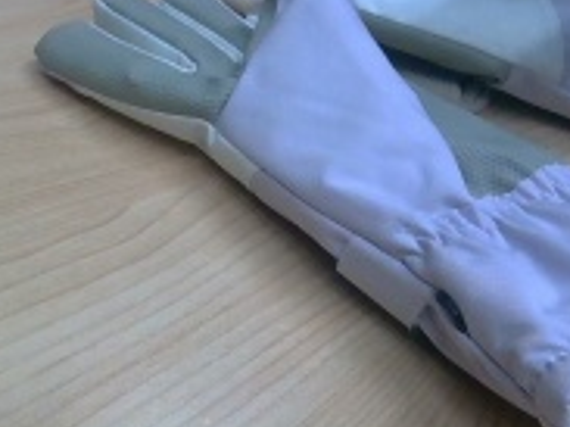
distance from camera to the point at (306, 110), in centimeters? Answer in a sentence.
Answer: The point at (306, 110) appears at a camera distance of 20.9 centimeters.
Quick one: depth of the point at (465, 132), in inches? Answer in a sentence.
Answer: Seen from the camera, the point at (465, 132) lies at a depth of 9.6 inches.
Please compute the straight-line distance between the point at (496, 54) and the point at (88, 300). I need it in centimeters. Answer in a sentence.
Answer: As the crow flies, the point at (496, 54) to the point at (88, 300) is 21.1 centimeters.
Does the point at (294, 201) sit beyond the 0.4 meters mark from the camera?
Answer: No.
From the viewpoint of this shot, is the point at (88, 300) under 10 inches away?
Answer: Yes.
